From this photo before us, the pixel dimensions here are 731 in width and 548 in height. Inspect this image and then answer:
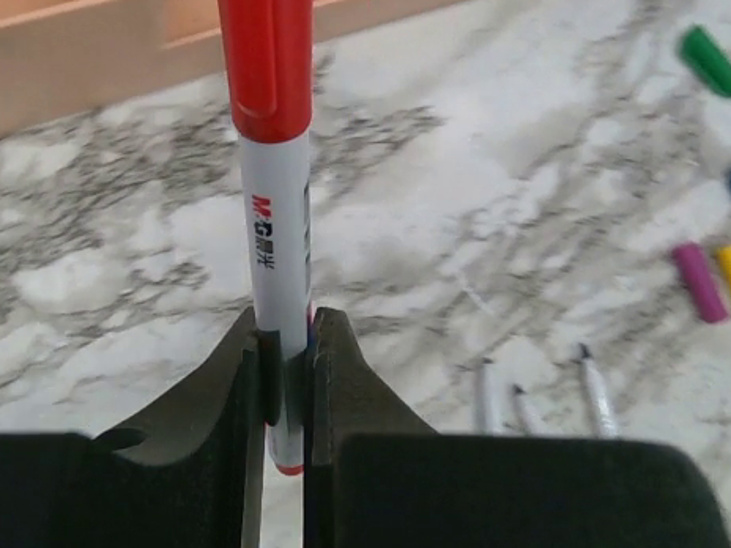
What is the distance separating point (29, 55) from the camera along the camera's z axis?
0.161 m

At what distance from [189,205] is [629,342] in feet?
0.691

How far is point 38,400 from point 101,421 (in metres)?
0.024

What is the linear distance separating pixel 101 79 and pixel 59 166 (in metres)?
0.042

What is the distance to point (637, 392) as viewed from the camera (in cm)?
30.1

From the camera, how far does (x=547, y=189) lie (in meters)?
0.287

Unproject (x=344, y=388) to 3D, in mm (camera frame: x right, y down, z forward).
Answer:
(-3, 17, 94)

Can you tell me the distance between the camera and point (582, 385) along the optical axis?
0.291m

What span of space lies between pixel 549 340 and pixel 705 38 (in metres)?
0.167

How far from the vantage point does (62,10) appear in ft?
0.475

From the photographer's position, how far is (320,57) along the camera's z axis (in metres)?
0.254

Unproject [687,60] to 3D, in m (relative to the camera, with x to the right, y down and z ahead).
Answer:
(0.161, -0.107, 0.313)

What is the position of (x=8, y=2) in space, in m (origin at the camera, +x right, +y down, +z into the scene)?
(-0.131, -0.100, 0.212)

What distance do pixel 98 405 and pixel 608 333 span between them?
0.225 meters

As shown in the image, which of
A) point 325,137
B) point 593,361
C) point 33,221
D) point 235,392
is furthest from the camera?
point 593,361

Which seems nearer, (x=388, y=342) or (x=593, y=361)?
(x=388, y=342)

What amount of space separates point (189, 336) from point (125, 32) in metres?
0.115

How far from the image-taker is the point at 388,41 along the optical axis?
0.264m

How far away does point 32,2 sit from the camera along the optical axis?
0.704ft

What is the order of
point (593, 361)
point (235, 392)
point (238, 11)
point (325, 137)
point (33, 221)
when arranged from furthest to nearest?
point (593, 361), point (325, 137), point (33, 221), point (235, 392), point (238, 11)

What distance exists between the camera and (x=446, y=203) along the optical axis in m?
0.271

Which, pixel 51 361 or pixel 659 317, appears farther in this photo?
pixel 659 317
